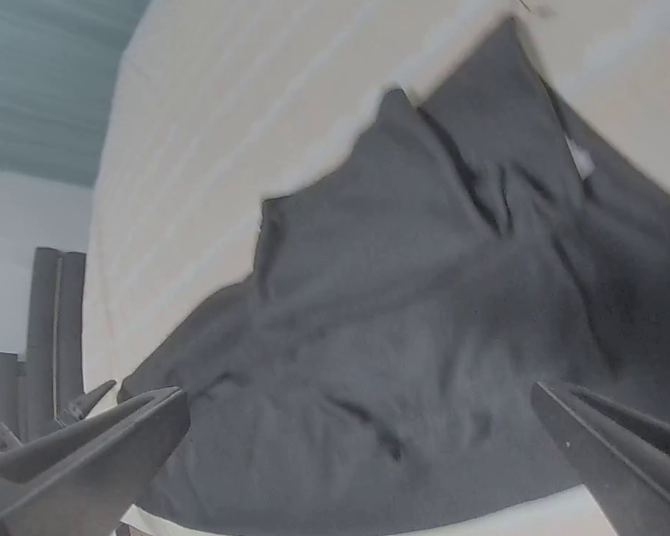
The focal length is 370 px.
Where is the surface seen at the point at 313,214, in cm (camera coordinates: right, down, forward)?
(-1.3, -3.4, 23.8)

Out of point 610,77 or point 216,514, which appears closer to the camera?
point 610,77

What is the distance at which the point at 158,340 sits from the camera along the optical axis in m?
0.449

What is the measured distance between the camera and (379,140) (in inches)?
7.89

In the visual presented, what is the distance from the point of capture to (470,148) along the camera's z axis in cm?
15.8

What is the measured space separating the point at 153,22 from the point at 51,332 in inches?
68.88

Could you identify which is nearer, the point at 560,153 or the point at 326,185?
the point at 560,153

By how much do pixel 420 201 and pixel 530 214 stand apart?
0.053 metres

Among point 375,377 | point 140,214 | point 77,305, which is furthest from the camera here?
point 77,305

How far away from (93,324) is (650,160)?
3.176 feet

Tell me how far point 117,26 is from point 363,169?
1.767 metres

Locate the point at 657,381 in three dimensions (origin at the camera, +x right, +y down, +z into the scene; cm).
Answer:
(11.1, 4.4, 10.5)

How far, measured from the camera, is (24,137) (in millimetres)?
1702

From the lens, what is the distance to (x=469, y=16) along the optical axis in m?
0.173

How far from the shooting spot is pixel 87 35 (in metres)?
1.297

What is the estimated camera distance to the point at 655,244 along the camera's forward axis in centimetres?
10.7

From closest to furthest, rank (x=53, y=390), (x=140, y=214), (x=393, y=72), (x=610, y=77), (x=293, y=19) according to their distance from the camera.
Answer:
(x=610, y=77) < (x=393, y=72) < (x=293, y=19) < (x=140, y=214) < (x=53, y=390)

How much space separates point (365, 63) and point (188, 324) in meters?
0.282

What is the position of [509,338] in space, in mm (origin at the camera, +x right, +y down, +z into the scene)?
(70, 30, 143)

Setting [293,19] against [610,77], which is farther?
[293,19]

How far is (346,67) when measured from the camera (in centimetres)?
24.4

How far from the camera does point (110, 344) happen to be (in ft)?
2.121

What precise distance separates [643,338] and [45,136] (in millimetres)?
2534
